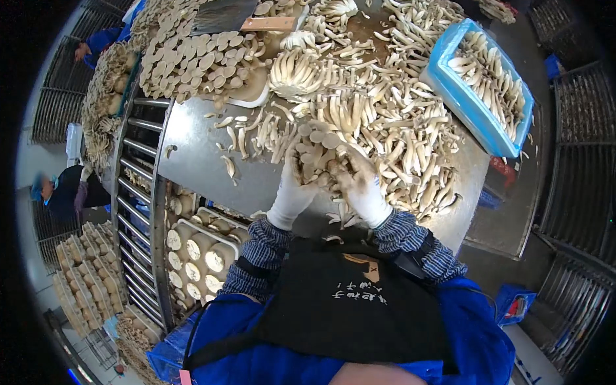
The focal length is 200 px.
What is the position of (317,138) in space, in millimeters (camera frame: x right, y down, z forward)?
(13, -81, 291)

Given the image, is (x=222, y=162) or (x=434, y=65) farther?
(x=222, y=162)

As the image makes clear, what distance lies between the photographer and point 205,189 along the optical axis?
0.69 metres

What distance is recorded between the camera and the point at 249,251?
38.8 cm

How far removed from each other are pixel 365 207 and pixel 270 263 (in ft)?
0.71

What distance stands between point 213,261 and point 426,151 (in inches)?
37.75

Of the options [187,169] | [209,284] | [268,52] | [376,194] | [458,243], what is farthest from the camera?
[209,284]

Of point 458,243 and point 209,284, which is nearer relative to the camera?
point 458,243

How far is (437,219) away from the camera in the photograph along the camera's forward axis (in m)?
0.57

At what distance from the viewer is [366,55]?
1.766ft

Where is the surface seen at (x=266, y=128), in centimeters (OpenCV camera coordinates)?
(-13.3, -20.0, 60.6)

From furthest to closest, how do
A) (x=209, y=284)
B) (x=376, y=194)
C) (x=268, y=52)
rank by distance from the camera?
(x=209, y=284) → (x=268, y=52) → (x=376, y=194)

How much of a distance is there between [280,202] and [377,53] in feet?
1.90

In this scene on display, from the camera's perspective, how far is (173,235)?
2.845ft

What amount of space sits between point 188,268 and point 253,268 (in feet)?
2.44

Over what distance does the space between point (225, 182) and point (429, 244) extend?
64.8cm

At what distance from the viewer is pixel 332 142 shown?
0.934 ft

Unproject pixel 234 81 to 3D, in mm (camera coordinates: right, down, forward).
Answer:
(-162, -236, 365)

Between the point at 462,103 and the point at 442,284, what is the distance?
19.06 inches

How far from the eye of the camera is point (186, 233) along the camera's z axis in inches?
35.46

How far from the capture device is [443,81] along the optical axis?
0.39m

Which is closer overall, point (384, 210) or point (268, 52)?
point (384, 210)

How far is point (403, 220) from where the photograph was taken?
1.096 feet
